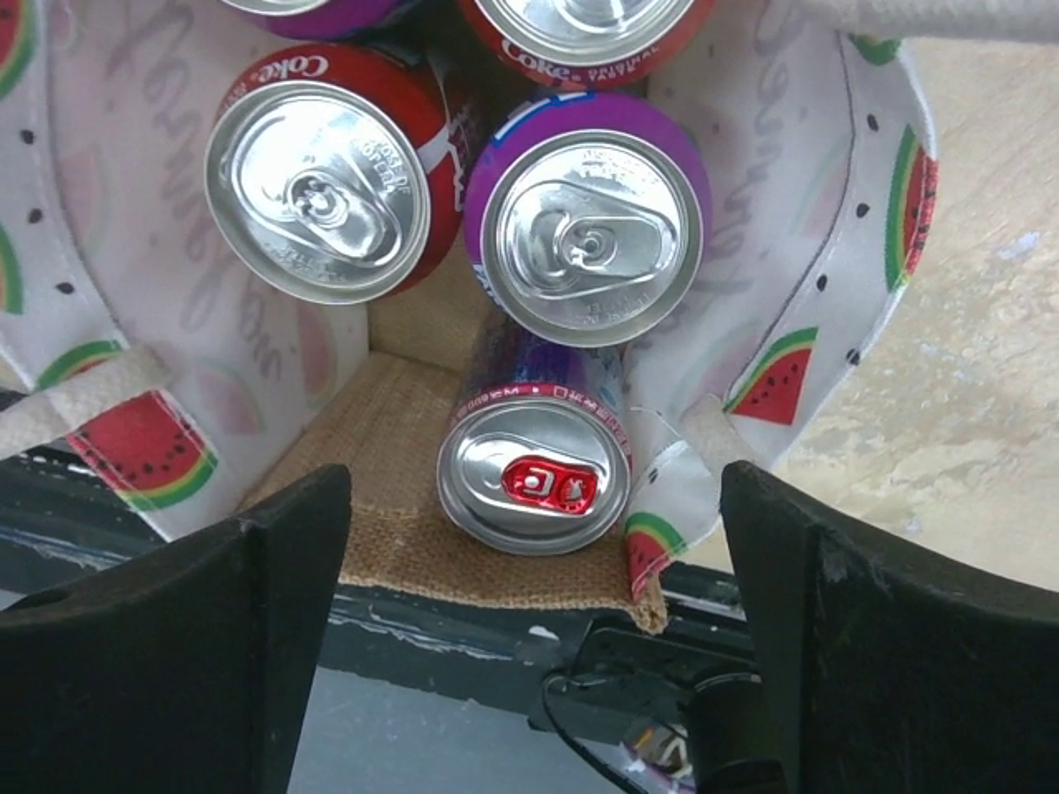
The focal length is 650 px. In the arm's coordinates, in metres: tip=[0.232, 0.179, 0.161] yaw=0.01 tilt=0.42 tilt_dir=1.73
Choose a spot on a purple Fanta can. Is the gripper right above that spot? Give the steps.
Purple Fanta can: pixel (589, 207)
Spot straight below the gripper: (541, 433)
Gap right in the image ≈ 0.011 m
Gap up in the image ≈ 0.054 m
Image right, in the arm's axes = (cos(yaw), sin(yaw)) = (cos(0.01), sin(0.01)) = (1.000, 0.010)
Image up, in the arm's axes = (-sin(yaw), cos(yaw)) = (-0.010, 1.000)
Move = gap right × image right + gap up × image up = 0.011 × (1.000, 0.010) + 0.054 × (-0.010, 1.000) = (0.010, 0.054) m
New position = tip + move = (0.232, 0.179) + (0.010, 0.054) = (0.242, 0.233) m
Distance to move = √(0.010² + 0.054²) = 0.055 m
Lined up (within 0.02 m)? 0.055 ≥ 0.02, so no
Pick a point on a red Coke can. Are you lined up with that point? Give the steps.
Red Coke can: pixel (343, 148)
Spot straight below the gripper: (541, 433)
Gap right in the image ≈ -0.046 m
Gap up in the image ≈ 0.067 m
Image right, in the arm's axes = (cos(yaw), sin(yaw)) = (cos(0.01), sin(0.01)) = (1.000, 0.010)
Image up, in the arm's axes = (-sin(yaw), cos(yaw)) = (-0.010, 1.000)
Move = gap right × image right + gap up × image up = -0.046 × (1.000, 0.010) + 0.067 × (-0.010, 1.000) = (-0.047, 0.067) m
New position = tip + move = (0.232, 0.179) + (-0.047, 0.067) = (0.185, 0.246) m
Distance to move = √((-0.047)² + 0.067²) = 0.082 m
Lined up (within 0.02 m)? 0.082 ≥ 0.02, so no
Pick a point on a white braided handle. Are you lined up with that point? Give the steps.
White braided handle: pixel (50, 414)
Spot straight below the gripper: (541, 433)
Gap right in the image ≈ -0.118 m
Gap up in the image ≈ 0.011 m
Image right, in the arm's axes = (cos(yaw), sin(yaw)) = (cos(0.01), sin(0.01)) = (1.000, 0.010)
Image up, in the arm's axes = (-sin(yaw), cos(yaw)) = (-0.010, 1.000)
Move = gap right × image right + gap up × image up = -0.118 × (1.000, 0.010) + 0.011 × (-0.010, 1.000) = (-0.118, 0.010) m
New position = tip + move = (0.232, 0.179) + (-0.118, 0.010) = (0.114, 0.189) m
Distance to move = √((-0.118)² + 0.010²) = 0.118 m
Lined up (within 0.02 m)? 0.118 ≥ 0.02, so no
